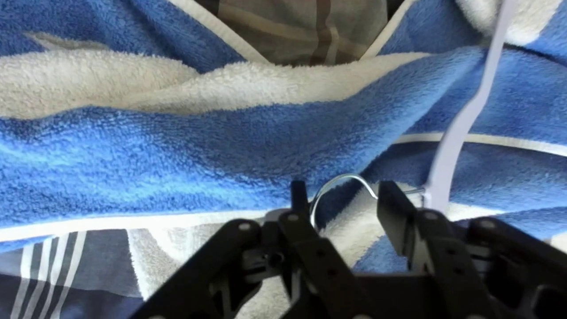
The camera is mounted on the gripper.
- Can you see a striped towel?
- yes
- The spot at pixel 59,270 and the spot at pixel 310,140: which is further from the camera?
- the spot at pixel 59,270
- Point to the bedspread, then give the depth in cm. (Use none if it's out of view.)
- 106,257, 23cm
